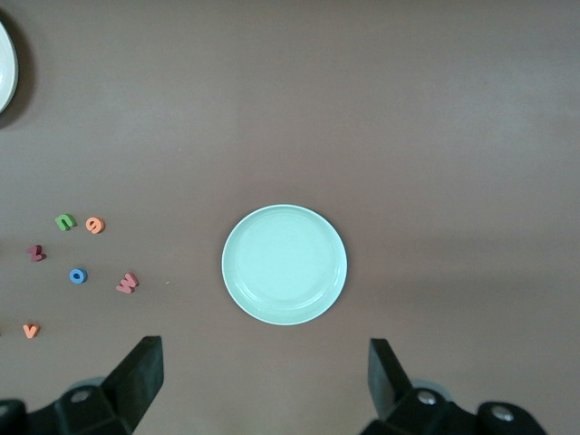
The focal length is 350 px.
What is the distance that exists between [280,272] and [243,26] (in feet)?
1.258

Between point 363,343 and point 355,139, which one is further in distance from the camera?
point 363,343

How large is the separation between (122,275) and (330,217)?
365 millimetres

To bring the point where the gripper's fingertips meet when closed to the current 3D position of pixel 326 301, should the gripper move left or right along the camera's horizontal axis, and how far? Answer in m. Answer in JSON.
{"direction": "right", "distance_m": 0.066}

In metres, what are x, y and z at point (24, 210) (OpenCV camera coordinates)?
(-0.449, -0.014, 0.583)

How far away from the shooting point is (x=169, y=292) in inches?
23.44

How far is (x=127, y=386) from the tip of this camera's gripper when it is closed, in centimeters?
6.5

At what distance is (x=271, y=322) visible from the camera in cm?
57.3

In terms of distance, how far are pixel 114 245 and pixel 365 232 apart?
41.8 centimetres

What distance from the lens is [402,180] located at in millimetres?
549

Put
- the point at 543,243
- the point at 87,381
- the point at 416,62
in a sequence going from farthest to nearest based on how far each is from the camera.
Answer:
the point at 87,381 > the point at 543,243 > the point at 416,62

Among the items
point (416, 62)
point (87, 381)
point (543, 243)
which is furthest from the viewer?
point (87, 381)

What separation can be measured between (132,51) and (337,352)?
23.18 inches

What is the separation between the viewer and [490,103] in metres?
0.525

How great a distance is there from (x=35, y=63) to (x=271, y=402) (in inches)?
26.82

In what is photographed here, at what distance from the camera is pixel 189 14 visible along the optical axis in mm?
522

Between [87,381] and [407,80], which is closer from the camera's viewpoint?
[407,80]

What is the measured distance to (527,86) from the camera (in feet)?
1.702

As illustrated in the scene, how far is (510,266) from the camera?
22.17 inches

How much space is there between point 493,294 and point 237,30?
0.581 m

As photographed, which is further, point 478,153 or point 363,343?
point 363,343

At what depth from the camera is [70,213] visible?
0.580 metres

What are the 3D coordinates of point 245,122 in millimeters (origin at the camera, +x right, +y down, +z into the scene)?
(-73, -149, 544)

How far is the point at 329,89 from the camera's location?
53.1cm

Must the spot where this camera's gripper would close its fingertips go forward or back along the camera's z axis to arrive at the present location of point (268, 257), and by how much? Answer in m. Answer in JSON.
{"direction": "forward", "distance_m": 0.409}

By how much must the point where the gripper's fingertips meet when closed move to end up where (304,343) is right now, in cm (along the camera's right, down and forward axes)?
(3.1, 15.4, 43.6)

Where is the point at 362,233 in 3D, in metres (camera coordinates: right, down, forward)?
(0.114, 0.023, 0.565)
